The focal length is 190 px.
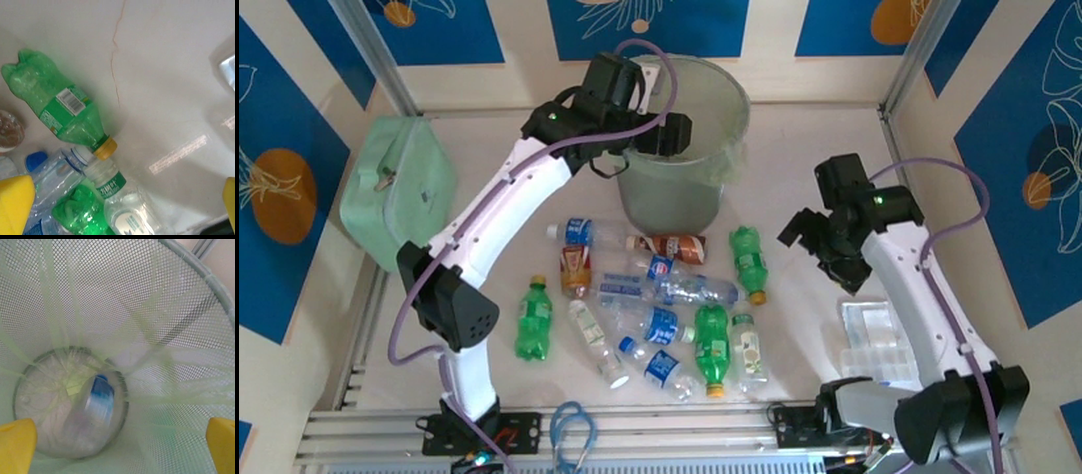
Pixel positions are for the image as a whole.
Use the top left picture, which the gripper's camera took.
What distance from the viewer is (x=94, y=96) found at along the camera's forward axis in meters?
0.27

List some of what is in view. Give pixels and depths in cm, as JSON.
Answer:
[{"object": "yellow cap", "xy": [106, 148], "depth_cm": 23.8}]

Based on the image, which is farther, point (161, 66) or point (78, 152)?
point (78, 152)

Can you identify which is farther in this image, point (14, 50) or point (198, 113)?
point (14, 50)

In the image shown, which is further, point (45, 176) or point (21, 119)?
point (21, 119)

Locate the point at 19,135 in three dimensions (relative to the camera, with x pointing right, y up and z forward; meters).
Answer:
(-0.141, -0.026, 0.283)

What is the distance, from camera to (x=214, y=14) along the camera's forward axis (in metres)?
0.21

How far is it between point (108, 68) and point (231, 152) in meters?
0.20

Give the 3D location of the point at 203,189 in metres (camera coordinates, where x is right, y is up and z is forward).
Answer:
(0.122, -0.103, 0.267)

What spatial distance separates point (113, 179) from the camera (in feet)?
0.84

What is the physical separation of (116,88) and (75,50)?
0.241ft

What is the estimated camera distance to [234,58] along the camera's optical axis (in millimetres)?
211

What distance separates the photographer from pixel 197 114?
24.1cm

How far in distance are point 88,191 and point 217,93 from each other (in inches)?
8.47

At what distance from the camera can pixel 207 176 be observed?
0.853 ft

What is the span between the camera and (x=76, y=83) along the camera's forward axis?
0.27m

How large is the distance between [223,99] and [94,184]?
0.663ft

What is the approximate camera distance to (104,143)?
0.781 feet
